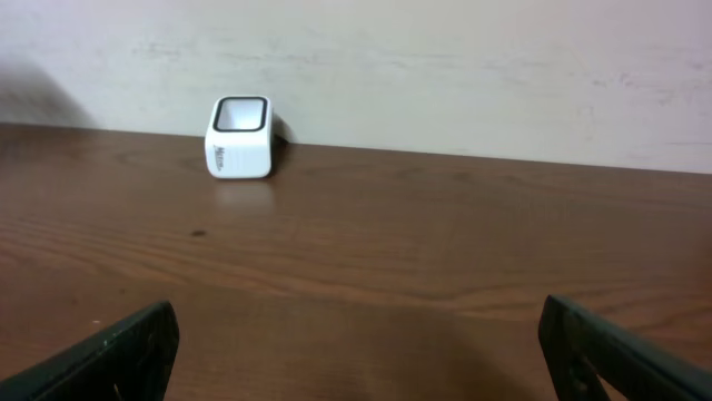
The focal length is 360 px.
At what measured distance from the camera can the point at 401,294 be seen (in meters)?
0.33

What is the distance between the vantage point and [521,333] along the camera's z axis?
0.954 ft

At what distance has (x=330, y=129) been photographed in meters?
0.60

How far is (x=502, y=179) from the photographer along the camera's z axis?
522 millimetres

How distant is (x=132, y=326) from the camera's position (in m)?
0.08

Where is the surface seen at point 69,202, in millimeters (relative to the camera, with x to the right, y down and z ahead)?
(-355, 4, 448)

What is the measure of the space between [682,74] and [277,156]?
595mm

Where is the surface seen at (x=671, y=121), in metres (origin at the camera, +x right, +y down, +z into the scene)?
(0.475, -0.115, 0.533)

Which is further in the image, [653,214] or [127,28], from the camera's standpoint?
[127,28]

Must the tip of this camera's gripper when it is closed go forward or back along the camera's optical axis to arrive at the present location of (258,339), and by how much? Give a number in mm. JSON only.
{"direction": "forward", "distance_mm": 188}

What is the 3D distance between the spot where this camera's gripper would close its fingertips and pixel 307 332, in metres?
0.21

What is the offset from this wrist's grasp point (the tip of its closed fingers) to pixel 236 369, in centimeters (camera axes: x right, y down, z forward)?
(-8.4, 8.8, 16.5)

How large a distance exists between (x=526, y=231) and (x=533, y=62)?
0.848ft

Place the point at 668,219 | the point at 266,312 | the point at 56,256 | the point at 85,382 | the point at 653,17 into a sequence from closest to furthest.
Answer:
the point at 85,382 < the point at 266,312 < the point at 56,256 < the point at 668,219 < the point at 653,17

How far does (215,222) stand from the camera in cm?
41.8

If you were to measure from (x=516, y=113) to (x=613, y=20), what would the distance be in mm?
162

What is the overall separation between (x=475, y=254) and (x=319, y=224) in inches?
6.84

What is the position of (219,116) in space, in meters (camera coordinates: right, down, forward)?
(-0.189, -0.117, 0.511)

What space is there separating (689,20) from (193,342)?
0.69 metres

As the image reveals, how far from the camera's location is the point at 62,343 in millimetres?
275

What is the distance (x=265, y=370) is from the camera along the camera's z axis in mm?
259

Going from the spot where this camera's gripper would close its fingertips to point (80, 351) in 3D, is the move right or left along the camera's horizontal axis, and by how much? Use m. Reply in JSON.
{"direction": "left", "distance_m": 0.051}

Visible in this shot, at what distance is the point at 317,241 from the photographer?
0.39 metres

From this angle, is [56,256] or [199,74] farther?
[199,74]

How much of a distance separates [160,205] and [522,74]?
52.6 centimetres

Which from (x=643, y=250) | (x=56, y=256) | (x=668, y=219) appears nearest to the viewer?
(x=56, y=256)

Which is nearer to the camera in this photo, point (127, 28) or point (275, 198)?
point (275, 198)
